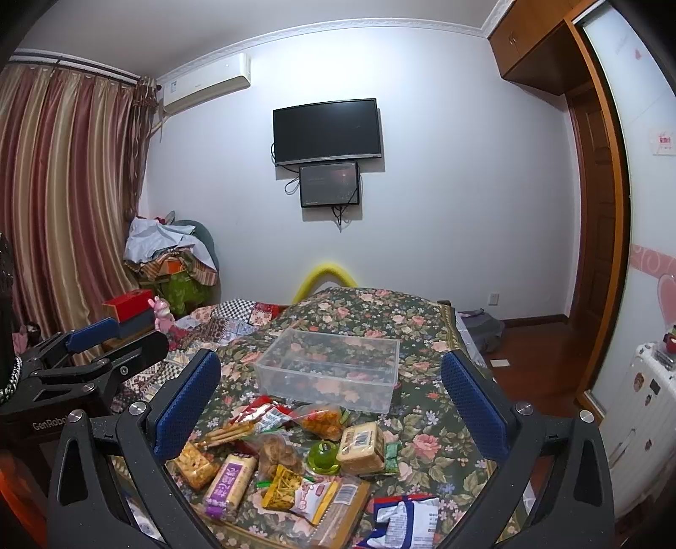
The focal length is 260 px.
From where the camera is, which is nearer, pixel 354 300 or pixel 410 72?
pixel 354 300

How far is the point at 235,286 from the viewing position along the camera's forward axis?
6.528ft

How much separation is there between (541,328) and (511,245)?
2.608ft

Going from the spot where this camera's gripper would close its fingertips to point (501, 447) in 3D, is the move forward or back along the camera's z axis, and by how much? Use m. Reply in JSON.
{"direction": "back", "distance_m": 0.073}

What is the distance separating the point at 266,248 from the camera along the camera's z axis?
1.874 metres

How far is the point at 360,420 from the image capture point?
402 millimetres

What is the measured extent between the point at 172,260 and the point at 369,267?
138.5 cm

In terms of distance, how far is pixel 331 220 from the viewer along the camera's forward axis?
1757 millimetres

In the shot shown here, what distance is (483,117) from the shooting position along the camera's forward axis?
1367mm

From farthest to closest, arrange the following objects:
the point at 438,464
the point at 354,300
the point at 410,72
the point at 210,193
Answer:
the point at 210,193 → the point at 410,72 → the point at 354,300 → the point at 438,464

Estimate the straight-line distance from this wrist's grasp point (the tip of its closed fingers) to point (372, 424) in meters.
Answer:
0.278

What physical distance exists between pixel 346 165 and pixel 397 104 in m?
0.599

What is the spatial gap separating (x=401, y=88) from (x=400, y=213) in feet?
3.051

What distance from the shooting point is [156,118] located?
5.545 ft

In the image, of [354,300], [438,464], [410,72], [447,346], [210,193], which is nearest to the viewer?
[438,464]

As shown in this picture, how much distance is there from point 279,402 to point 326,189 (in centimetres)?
143.8

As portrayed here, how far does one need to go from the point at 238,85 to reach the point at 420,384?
2201 mm

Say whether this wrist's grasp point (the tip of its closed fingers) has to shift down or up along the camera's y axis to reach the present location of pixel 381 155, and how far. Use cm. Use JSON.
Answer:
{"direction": "up", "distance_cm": 84.8}

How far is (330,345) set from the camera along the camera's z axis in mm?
564

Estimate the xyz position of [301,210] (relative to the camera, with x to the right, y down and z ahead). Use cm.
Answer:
(-20.6, -48.3, 176.7)

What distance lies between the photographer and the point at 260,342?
0.695 m

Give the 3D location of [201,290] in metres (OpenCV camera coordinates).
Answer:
(-0.951, 0.076, 1.767)

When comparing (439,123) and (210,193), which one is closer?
(439,123)

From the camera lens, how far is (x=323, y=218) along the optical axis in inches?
69.34

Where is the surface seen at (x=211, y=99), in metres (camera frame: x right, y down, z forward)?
(-0.989, -1.497, 1.610)

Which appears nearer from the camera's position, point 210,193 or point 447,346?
point 447,346

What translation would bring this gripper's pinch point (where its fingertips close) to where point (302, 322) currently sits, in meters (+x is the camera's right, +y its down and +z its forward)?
(-0.091, 0.095, 0.692)
